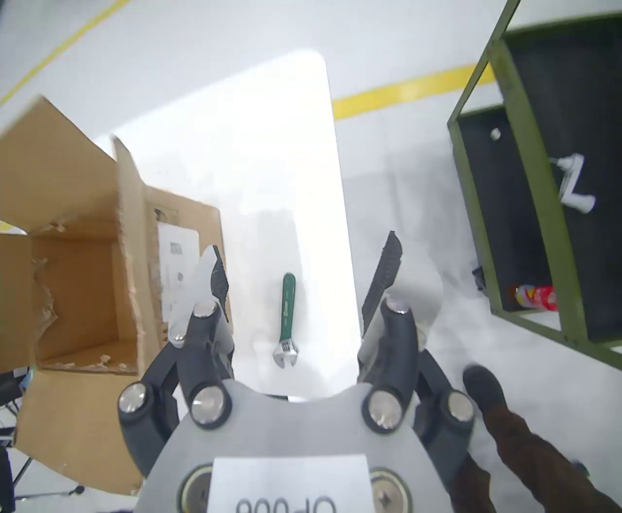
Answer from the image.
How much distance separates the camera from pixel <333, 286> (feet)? 1.2 feet.
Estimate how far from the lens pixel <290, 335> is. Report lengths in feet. 1.2 feet.
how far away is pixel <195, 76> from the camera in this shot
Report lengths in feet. 4.2 feet.
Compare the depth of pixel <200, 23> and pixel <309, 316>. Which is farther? Pixel <200, 23>.
